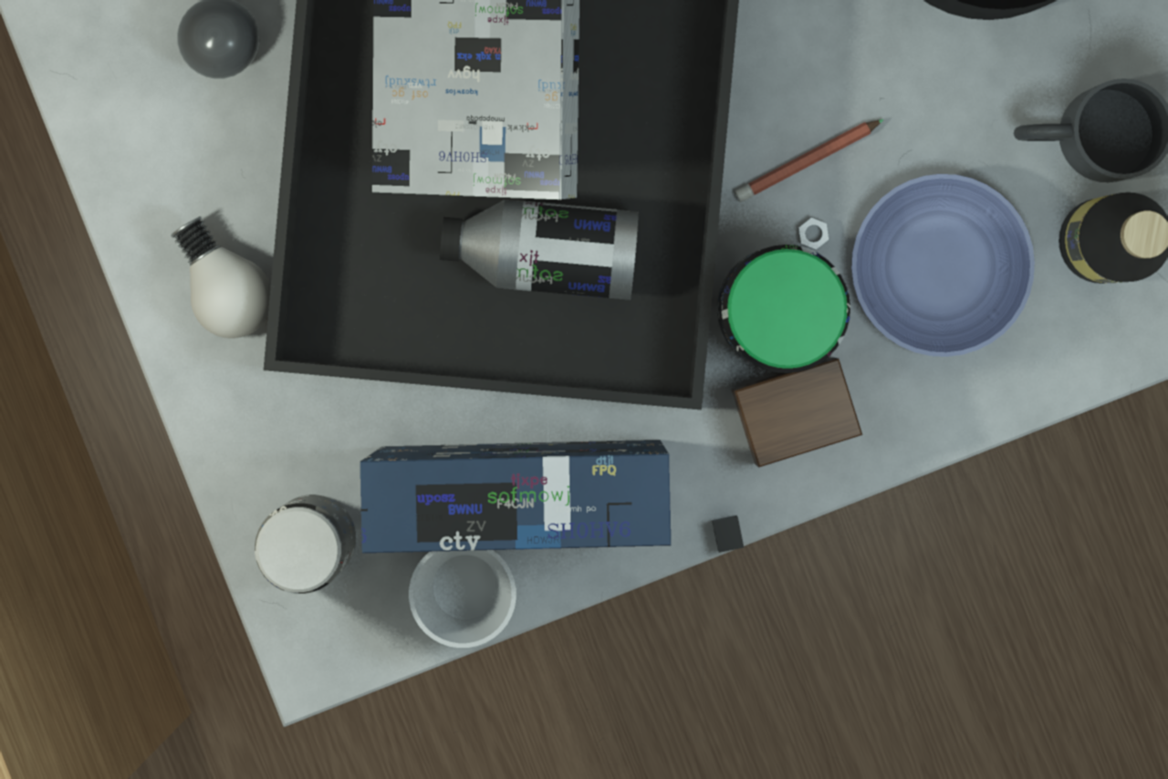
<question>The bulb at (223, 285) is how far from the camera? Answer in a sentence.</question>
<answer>From the viewpoint of this photo, the bulb at (223, 285) is 9.2 ft away.</answer>
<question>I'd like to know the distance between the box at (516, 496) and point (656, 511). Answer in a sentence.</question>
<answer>The vector from the box at (516, 496) to point (656, 511) has a length of 0.3 ft.</answer>
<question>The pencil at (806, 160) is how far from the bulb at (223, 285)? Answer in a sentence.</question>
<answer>distance from the bulb at (223, 285) to the pencil at (806, 160) is roughly 1.4 ft</answer>
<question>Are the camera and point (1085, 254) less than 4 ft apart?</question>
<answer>no</answer>
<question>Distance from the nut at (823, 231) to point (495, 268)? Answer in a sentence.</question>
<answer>In the real scene, point (495, 268) and the nut at (823, 231) are separated by 0.8 ft, point to point.</answer>
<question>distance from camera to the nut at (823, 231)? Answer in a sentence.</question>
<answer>From where the picture was taken, the nut at (823, 231) is about 9.3 ft away.</answer>
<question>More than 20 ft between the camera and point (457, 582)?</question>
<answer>no</answer>
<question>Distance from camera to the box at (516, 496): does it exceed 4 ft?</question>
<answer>yes</answer>
